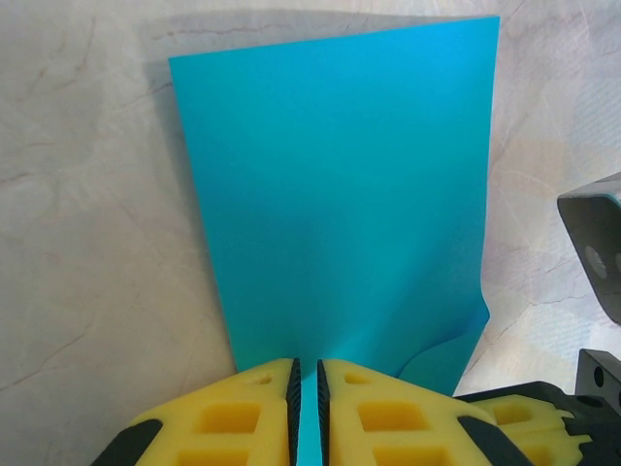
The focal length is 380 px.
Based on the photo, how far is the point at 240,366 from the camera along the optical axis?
8.2cm

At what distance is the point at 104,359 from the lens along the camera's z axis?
0.064m

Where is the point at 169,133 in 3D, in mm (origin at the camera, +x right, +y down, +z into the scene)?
(-22, -16, 61)

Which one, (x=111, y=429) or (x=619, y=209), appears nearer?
(x=111, y=429)

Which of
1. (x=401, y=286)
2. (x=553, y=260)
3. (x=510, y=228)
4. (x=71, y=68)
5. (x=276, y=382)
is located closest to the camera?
(x=71, y=68)

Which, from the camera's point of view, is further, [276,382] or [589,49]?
[589,49]

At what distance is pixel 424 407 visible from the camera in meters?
0.066

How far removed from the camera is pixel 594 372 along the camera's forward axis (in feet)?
0.417

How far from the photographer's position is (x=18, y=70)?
4.7cm

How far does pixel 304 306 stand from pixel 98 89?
5.9cm

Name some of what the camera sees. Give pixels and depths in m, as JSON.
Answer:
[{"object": "grey bracket", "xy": [597, 244], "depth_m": 0.105}, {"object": "paper", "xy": [340, 185], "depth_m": 0.084}]

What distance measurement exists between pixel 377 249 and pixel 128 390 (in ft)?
0.211

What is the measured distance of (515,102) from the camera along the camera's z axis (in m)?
0.124

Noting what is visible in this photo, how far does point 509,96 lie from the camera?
0.121m

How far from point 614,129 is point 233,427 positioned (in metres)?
0.225

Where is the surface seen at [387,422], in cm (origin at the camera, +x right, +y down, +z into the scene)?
(1.6, 3.6, 7.1)

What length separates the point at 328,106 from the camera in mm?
76

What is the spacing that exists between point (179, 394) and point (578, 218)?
0.115 meters
